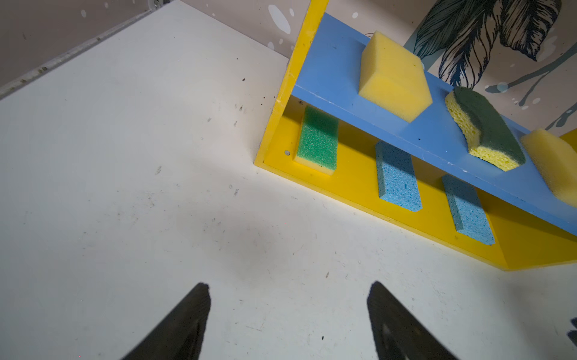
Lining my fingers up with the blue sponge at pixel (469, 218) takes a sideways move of 14 inches to the right.
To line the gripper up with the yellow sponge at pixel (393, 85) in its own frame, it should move 4 inches to the right and 3 inches up.
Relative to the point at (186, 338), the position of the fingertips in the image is higher.
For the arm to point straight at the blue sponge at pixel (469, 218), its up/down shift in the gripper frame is 6 inches down.
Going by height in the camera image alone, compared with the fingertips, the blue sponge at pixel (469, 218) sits higher.
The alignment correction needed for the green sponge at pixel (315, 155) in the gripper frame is 2 inches to the right and 1 inch down.
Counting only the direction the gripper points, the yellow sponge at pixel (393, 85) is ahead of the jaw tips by 6 inches.
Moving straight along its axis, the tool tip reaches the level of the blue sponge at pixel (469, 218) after 9 inches.
